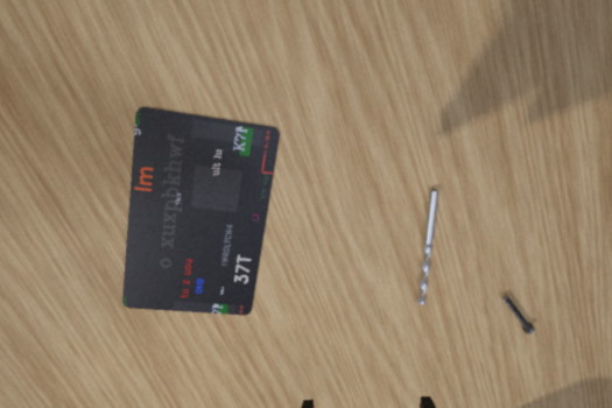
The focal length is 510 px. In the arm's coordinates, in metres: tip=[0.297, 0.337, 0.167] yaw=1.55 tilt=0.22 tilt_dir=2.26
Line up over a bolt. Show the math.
Bolt: at (527, 325)
Spot straight below the gripper: (314, 247)
Gap right in the image ≈ 0.106 m
Gap up in the image ≈ -0.053 m
Image right, in the arm's axes = (cos(yaw), sin(yaw)) = (cos(1.55), sin(1.55)) = (0.021, 1.000)
Image up, in the arm's axes = (-sin(yaw), cos(yaw)) = (-1.000, 0.021)
Move = gap right · image right + gap up · image up = 0.106 · (0.021, 1.000) + (-0.053) · (-1.000, 0.021) = (0.055, 0.105) m
Target = tip + move = (0.297, 0.337) + (0.055, 0.105) = (0.352, 0.442) m
Length of the move = √(0.055² + 0.105²) = 0.119 m
Lined up before the move (within 0.02 m)? 0.119 ≥ 0.02, so no
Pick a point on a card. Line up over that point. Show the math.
Card: at (197, 212)
Spot straight below the gripper: (314, 247)
Gap right in the image ≈ -0.047 m
Gap up in the image ≈ 0.020 m
Image right, in the arm's axes = (cos(yaw), sin(yaw)) = (cos(1.55), sin(1.55)) = (0.021, 1.000)
Image up, in the arm's axes = (-sin(yaw), cos(yaw)) = (-1.000, 0.021)
Move = gap right · image right + gap up · image up = -0.047 · (0.021, 1.000) + 0.020 · (-1.000, 0.021) = (-0.021, -0.047) m
Target = tip + move = (0.297, 0.337) + (-0.021, -0.047) = (0.276, 0.290) m
Length of the move = √((-0.021)² + (-0.047)²) = 0.051 m
Lined up before the move (within 0.02 m)? 0.051 ≥ 0.02, so no
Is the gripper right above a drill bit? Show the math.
Drill bit: at (428, 241)
Spot straight below the gripper: (314, 247)
Gap right in the image ≈ 0.051 m
Gap up in the image ≈ -0.001 m
Image right, in the arm's axes = (cos(yaw), sin(yaw)) = (cos(1.55), sin(1.55)) = (0.021, 1.000)
Image up, in the arm's axes = (-sin(yaw), cos(yaw)) = (-1.000, 0.021)
Move = gap right · image right + gap up · image up = 0.051 · (0.021, 1.000) + (-0.001) · (-1.000, 0.021) = (0.002, 0.051) m
Target = tip + move = (0.297, 0.337) + (0.002, 0.051) = (0.299, 0.388) m
Length of the move = √(0.002² + 0.051²) = 0.051 m
Lined up (within 0.02 m)? 0.051 ≥ 0.02, so no
